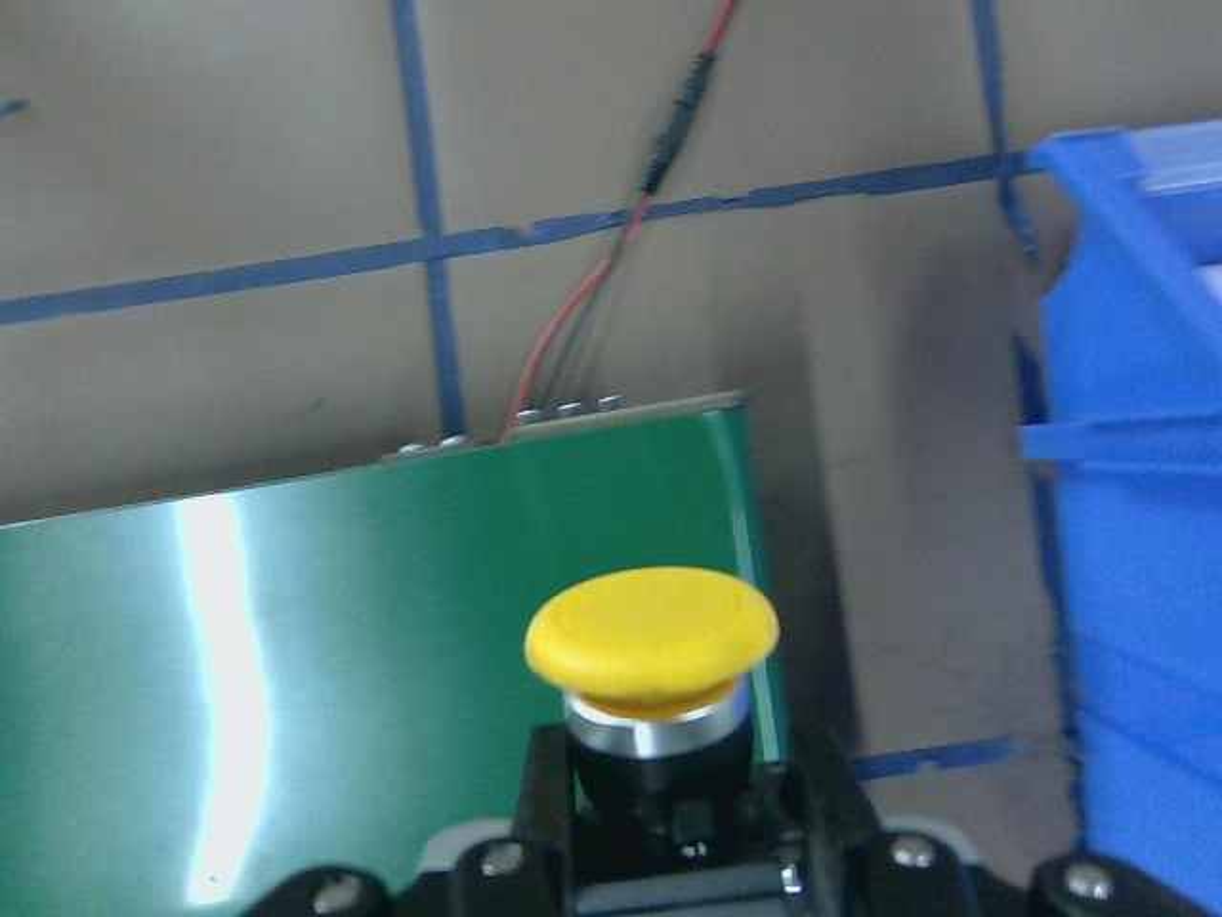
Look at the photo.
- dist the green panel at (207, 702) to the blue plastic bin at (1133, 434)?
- Estimated: 12 inches.
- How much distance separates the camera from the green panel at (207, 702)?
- Looks like 12 inches.
